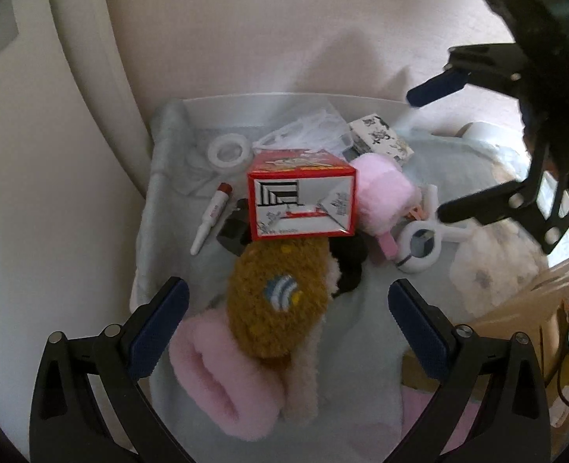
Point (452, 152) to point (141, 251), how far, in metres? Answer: Just about 0.335 m.
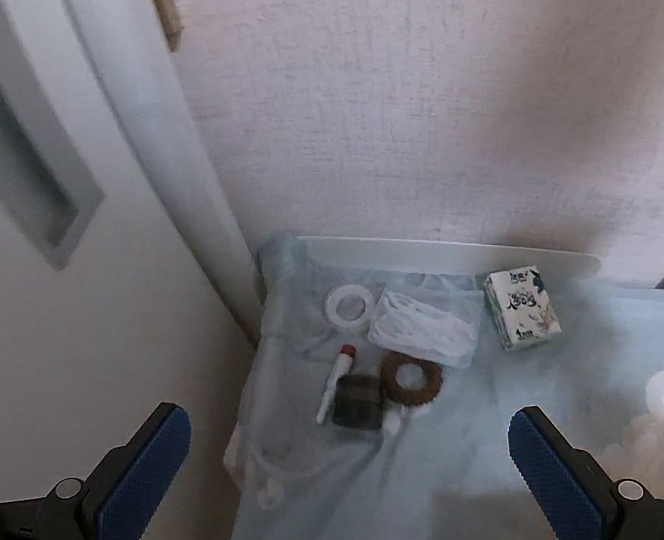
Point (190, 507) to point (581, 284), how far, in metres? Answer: Just about 0.381 m.
